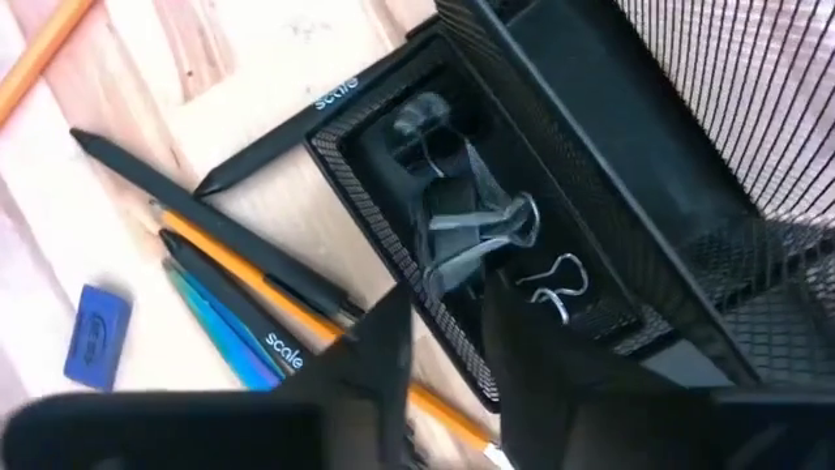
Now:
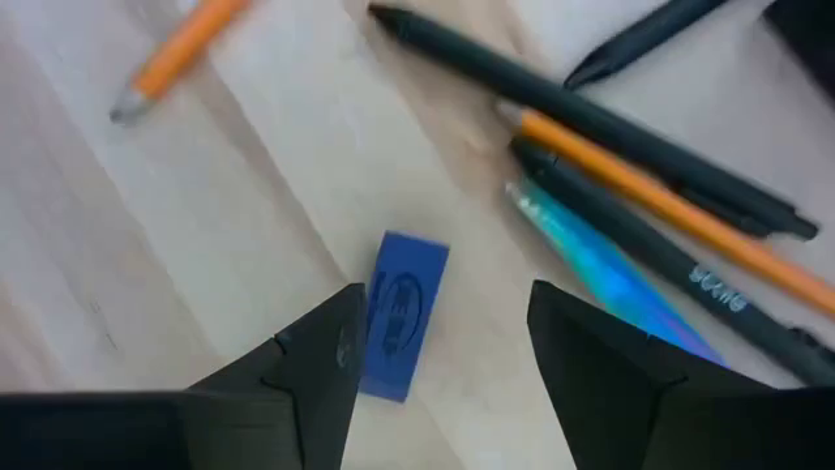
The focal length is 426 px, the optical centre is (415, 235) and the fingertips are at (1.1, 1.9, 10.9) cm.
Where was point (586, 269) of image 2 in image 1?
[211, 325]
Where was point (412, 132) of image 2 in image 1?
[111, 215]
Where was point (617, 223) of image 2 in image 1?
[222, 296]
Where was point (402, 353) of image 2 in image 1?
[95, 362]
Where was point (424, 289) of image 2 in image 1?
[107, 325]
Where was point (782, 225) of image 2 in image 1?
[330, 309]
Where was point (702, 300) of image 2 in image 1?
[281, 356]
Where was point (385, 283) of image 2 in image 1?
[84, 319]
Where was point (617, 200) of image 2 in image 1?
[227, 278]
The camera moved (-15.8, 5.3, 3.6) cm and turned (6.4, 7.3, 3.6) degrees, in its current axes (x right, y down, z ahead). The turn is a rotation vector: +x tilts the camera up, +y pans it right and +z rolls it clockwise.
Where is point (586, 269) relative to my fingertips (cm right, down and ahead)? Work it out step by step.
Match in image 1: (211, 325)
Lens distortion: small
Without the rotation = (211, 325) rotated by (-6.4, -7.3, -3.6) degrees = (139, 401)
Parallax in x = 139 - 586 = -447 px
Pixels from centre = 139 - 415 = -276 px
Depth = (focal length * move right - pixels from centre * move ahead) / parallax = (426 * (-15.8) - (-276) * 3.6) / (-447) = (-6730.8 - (-993.6)) / (-447) = -5737.2 / (-447) = 12.8 cm
Right of the camera = (x - centre x) * depth / focal length = (586 - 415) * 12.8 / 426 = 5.1 cm
Down from the camera = (y - centre y) * depth / focal length = (269 - 235) * 12.8 / 426 = 1.0 cm
Offset = (right, down, depth) - fingertips = (5.1, 1.0, 12.8) - (1.1, 1.9, 10.9) = (4.0, -0.9, 1.9) cm
Would the fingertips close on that exact spot? no
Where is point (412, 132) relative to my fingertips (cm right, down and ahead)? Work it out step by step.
Match in image 1: (111, 215)
Lens distortion: small
Without the rotation = (111, 215) rotated by (-6.4, -7.3, -3.6) degrees = (20, 286)
Parallax in x = 20 - 412 = -392 px
Pixels from centre = 20 - 415 = -395 px
Depth = (focal length * move right - pixels from centre * move ahead) / parallax = (426 * (-15.8) - (-395) * 3.6) / (-392) = (-6730.8 - (-1422)) / (-392) = -5308.8 / (-392) = 13.5 cm
Right of the camera = (x - centre x) * depth / focal length = (412 - 415) * 13.5 / 426 = -0.1 cm
Down from the camera = (y - centre y) * depth / focal length = (132 - 235) * 13.5 / 426 = -3.3 cm
Offset = (right, down, depth) - fingertips = (-0.1, -3.3, 13.5) - (1.1, 1.9, 10.9) = (-1.2, -5.2, 2.6) cm
Would the fingertips close on that exact spot? no
